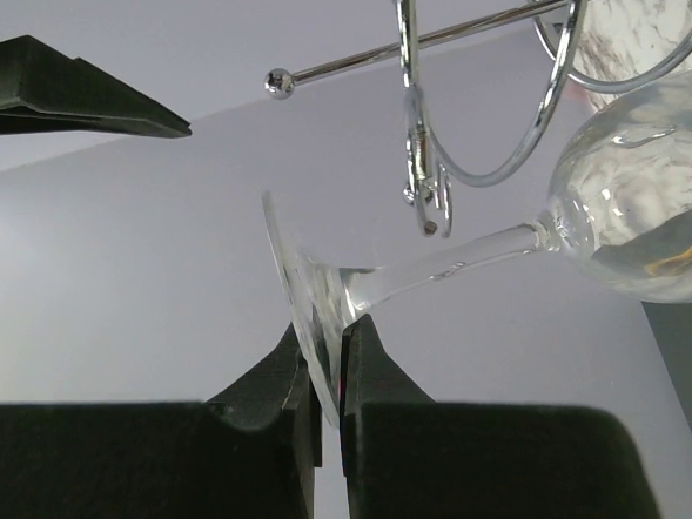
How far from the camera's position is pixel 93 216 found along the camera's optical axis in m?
0.644

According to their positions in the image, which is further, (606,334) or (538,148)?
(538,148)

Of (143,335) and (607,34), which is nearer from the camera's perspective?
(607,34)

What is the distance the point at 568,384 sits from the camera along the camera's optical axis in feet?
1.520

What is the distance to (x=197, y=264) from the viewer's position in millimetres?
589

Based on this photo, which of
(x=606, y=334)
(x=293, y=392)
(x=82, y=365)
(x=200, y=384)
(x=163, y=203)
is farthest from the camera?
(x=163, y=203)

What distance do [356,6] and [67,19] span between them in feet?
1.066

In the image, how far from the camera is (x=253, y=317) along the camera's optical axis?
1.808ft

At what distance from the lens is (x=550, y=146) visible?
557 mm

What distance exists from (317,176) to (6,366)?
18.36 inches

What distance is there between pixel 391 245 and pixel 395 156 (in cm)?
12.3

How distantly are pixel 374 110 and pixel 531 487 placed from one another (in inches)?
24.77

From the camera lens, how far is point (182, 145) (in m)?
0.660

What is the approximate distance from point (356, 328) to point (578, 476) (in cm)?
9.5

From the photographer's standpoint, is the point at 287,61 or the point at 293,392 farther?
the point at 287,61

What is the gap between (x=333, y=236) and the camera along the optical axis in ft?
1.864

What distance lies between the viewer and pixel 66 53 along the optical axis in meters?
0.548

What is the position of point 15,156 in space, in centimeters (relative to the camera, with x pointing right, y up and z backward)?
(-47.7, 14.8, -67.3)

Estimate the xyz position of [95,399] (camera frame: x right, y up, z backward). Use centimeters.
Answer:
(-29.9, -16.8, -55.1)

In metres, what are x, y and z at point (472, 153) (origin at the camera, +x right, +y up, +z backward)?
(0.160, 0.134, -0.576)

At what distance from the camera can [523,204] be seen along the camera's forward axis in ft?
1.768

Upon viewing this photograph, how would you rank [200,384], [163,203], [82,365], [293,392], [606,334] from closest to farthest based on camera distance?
[293,392] → [606,334] → [200,384] → [82,365] → [163,203]

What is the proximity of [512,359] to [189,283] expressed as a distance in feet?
1.293
